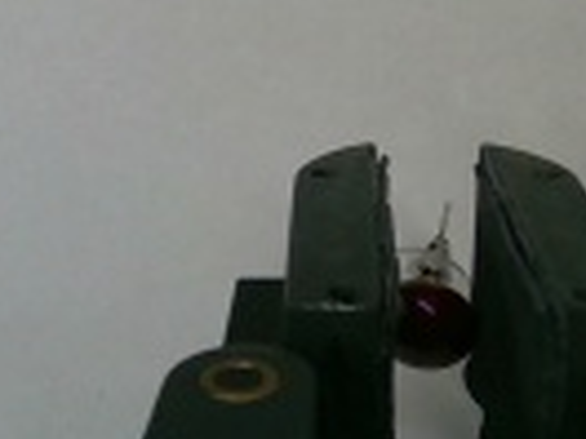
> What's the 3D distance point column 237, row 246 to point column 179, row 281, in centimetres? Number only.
0.9
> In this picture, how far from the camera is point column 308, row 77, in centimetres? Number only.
14.8
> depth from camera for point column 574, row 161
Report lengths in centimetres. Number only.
13.3
